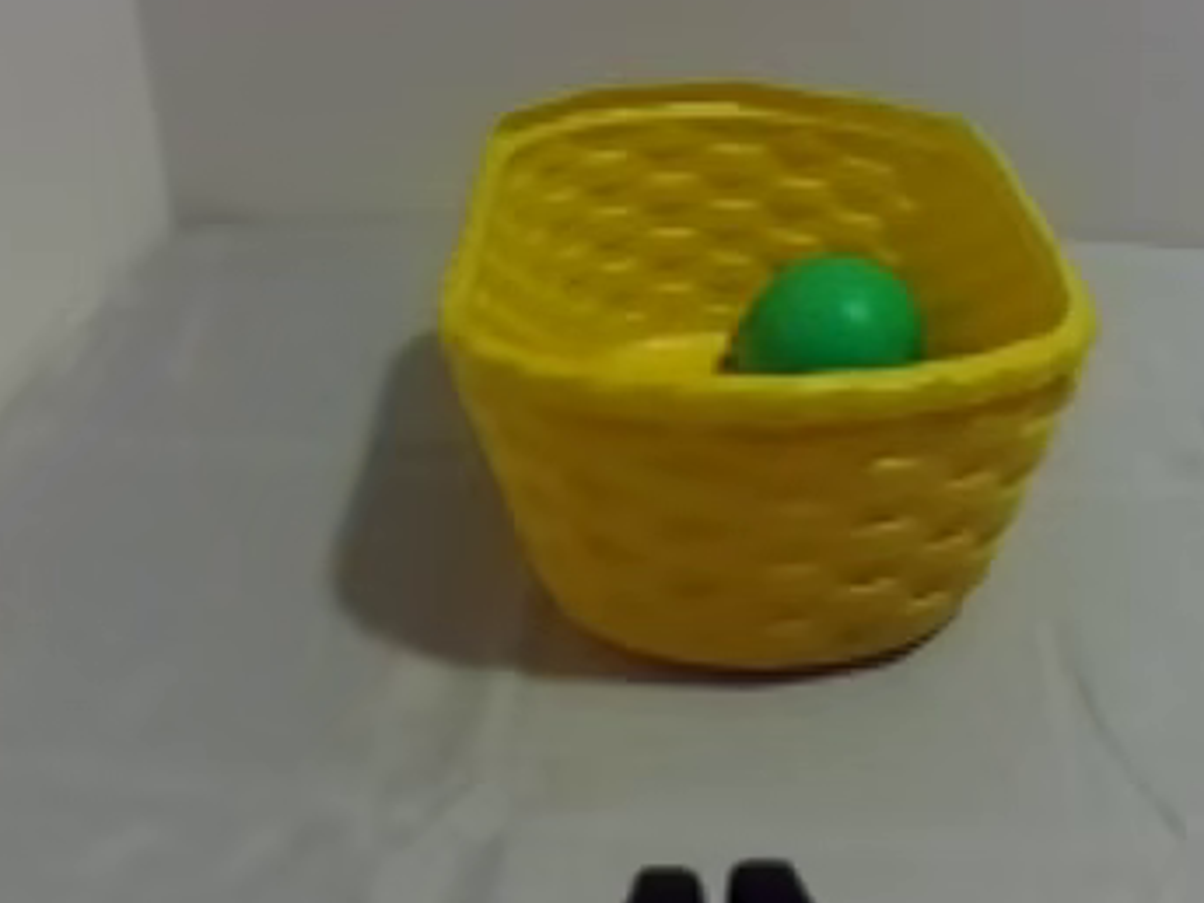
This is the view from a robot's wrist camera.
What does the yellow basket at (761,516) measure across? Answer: Maybe 163 mm.
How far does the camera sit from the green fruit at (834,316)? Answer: Maybe 478 mm.
